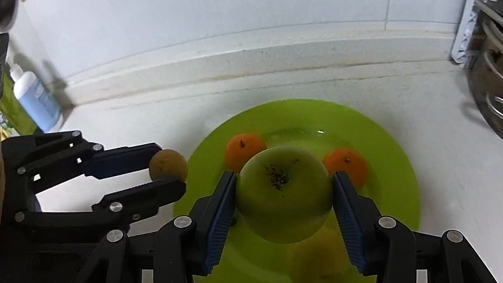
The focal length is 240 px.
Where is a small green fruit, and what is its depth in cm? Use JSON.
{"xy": [284, 192], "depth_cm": 10.2}
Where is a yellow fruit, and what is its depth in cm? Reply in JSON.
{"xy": [167, 162], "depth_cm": 13.9}
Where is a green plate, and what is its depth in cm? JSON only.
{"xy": [249, 280], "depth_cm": 15.3}
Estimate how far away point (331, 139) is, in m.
0.24
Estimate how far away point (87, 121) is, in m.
0.32
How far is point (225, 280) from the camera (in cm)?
15.1
